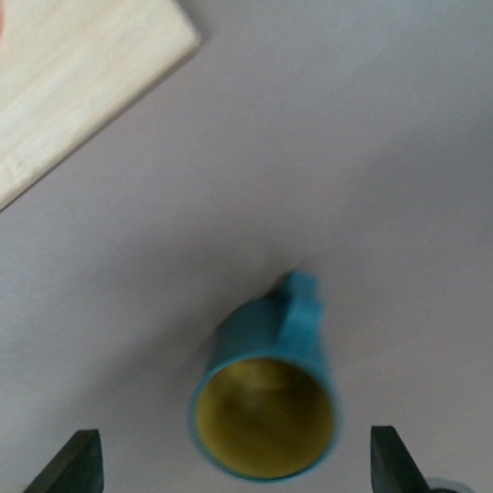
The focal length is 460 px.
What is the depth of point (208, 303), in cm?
32.9
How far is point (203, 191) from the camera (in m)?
0.309
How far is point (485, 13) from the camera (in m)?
0.271
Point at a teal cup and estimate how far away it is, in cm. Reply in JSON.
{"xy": [265, 402], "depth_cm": 32.7}
